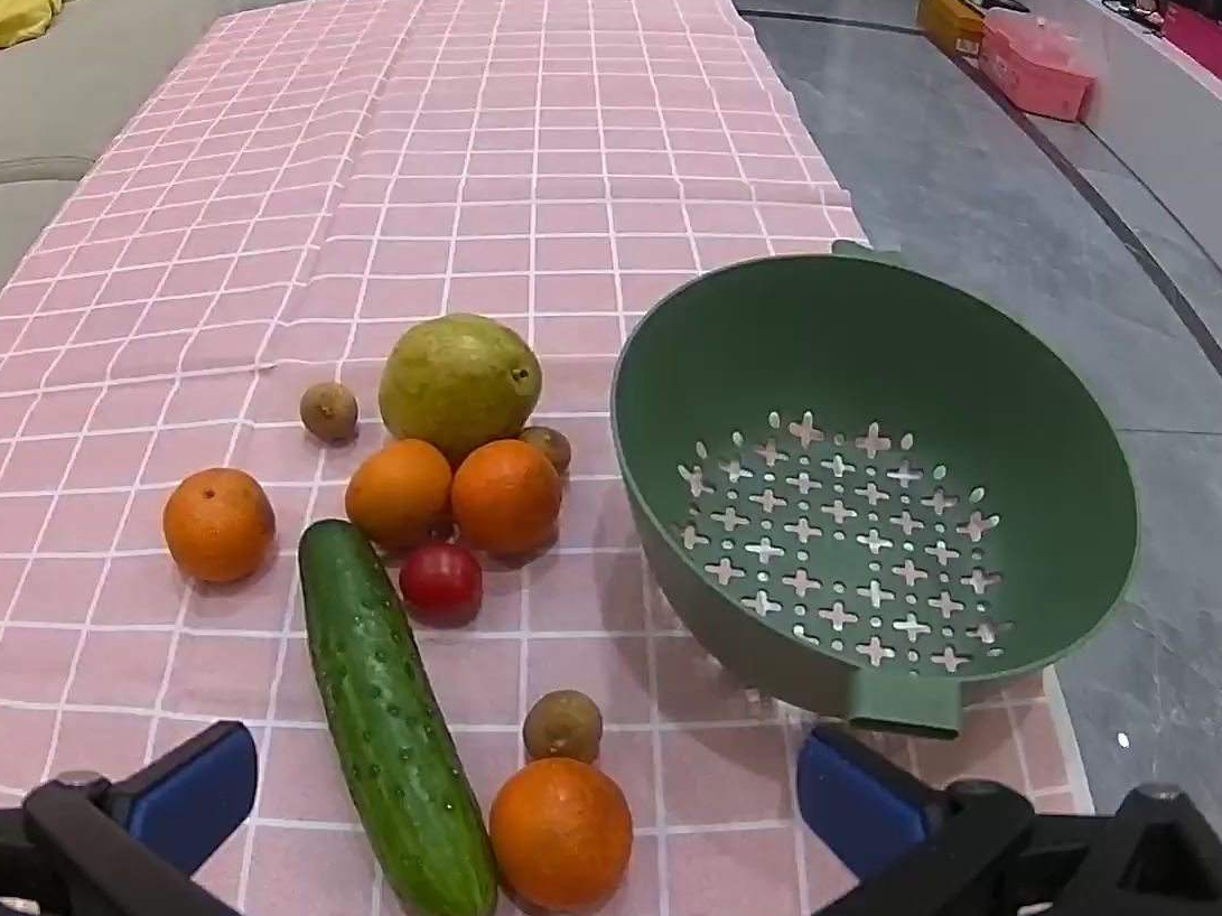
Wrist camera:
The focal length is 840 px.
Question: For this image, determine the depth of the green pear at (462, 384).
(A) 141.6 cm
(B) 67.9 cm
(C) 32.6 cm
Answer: (C) 32.6 cm

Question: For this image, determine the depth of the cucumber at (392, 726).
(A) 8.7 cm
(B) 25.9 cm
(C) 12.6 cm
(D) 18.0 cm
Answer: (B) 25.9 cm

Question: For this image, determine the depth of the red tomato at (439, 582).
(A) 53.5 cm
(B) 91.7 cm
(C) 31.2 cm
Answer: (C) 31.2 cm

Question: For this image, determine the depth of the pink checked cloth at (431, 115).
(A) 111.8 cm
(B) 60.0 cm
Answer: (B) 60.0 cm

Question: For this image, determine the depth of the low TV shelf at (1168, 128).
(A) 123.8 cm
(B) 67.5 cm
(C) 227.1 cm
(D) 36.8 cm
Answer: (A) 123.8 cm

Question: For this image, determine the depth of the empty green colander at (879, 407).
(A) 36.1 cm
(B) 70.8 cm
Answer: (A) 36.1 cm

